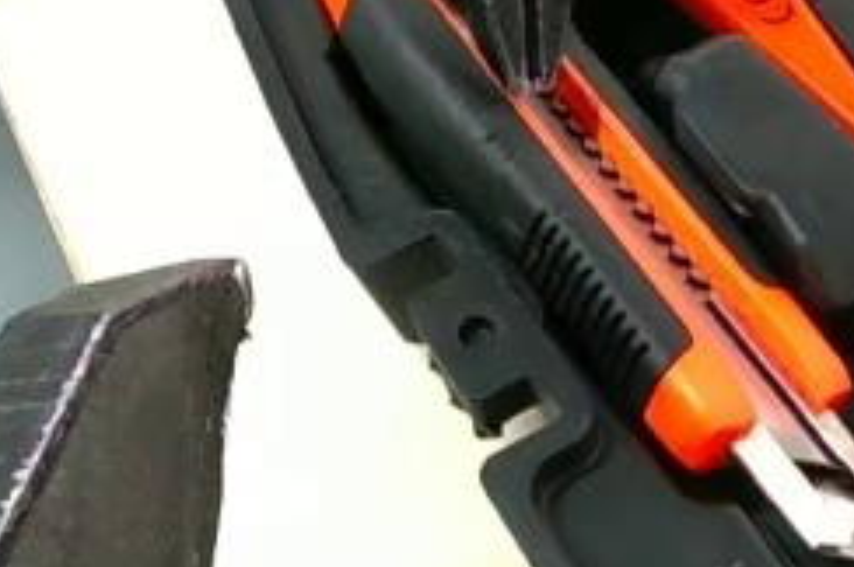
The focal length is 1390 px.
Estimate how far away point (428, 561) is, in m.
0.20
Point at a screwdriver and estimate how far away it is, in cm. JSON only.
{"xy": [719, 362], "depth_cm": 18.0}
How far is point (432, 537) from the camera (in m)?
0.20
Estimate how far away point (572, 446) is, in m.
0.18
